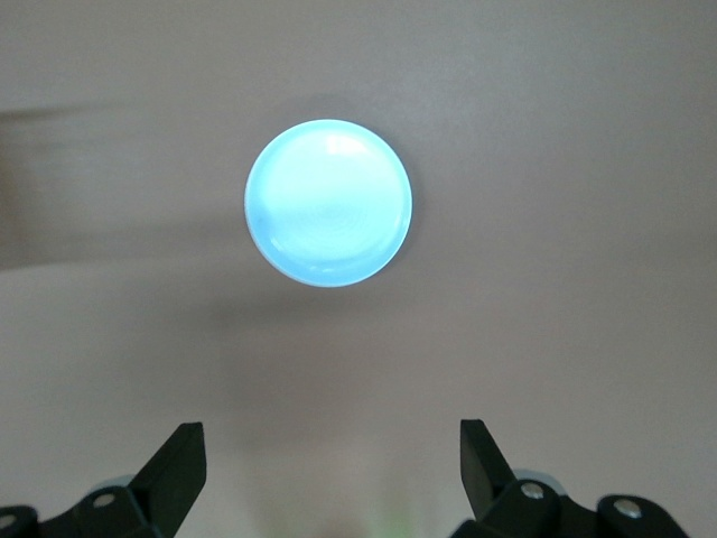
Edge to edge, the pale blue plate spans 189mm.
